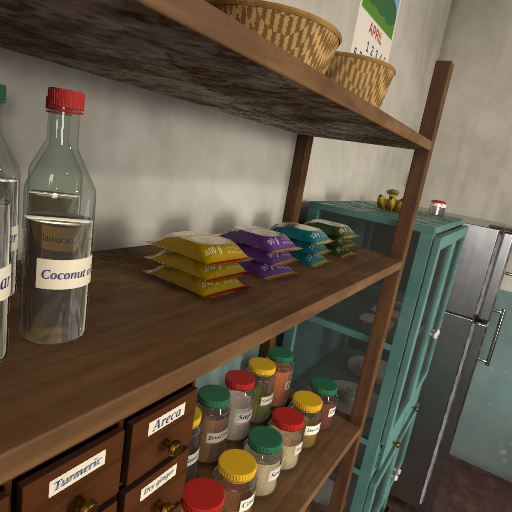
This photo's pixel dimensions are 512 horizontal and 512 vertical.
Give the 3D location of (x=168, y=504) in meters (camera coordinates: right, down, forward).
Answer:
(-0.124, 0.352, 0.604)

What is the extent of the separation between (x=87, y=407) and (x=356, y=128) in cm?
73.2

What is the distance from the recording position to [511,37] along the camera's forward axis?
2319 mm

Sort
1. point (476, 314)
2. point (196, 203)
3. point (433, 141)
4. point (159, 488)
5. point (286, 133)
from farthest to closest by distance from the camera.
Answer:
point (476, 314), point (286, 133), point (433, 141), point (196, 203), point (159, 488)

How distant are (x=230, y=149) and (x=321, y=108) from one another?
1.470 ft

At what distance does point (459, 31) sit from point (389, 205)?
1.630 meters

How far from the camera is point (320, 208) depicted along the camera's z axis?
143.3 cm

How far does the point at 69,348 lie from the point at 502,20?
280.5cm

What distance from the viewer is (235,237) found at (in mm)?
827

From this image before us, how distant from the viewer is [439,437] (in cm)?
209.2

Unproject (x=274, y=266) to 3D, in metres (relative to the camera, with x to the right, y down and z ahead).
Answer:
(0.034, 0.019, 0.785)

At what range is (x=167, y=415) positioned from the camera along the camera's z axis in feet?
1.914

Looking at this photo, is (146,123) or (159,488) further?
(146,123)

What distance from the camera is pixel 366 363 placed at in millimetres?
1290

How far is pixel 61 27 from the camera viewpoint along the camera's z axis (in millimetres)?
397

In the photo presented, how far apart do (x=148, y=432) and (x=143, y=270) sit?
273mm

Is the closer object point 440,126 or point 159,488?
point 159,488

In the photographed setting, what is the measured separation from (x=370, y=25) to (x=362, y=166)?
0.562 m

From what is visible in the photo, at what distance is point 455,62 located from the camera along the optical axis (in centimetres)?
247.4

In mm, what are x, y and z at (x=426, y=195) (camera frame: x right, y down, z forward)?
(1054, -374, 2637)

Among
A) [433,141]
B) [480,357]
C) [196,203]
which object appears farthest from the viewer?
[480,357]

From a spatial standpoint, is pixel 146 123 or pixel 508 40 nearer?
pixel 146 123

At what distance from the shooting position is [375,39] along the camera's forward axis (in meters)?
1.659
